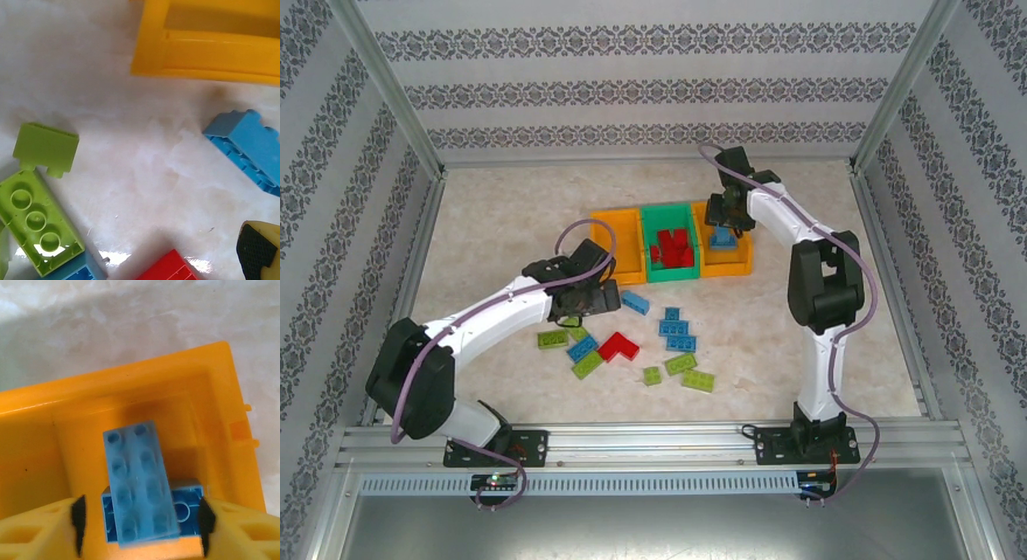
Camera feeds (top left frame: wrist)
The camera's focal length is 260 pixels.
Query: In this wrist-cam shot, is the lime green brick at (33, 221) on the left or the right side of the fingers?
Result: Left.
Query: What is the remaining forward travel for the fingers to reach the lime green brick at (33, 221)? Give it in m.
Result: 0.055 m.
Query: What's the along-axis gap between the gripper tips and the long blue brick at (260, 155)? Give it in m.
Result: 0.063 m.
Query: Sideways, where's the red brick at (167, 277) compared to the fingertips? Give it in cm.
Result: Right by 3.7 cm.
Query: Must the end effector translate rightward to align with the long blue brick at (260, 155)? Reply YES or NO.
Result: YES.
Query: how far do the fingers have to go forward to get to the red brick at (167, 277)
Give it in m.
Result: 0.037 m.
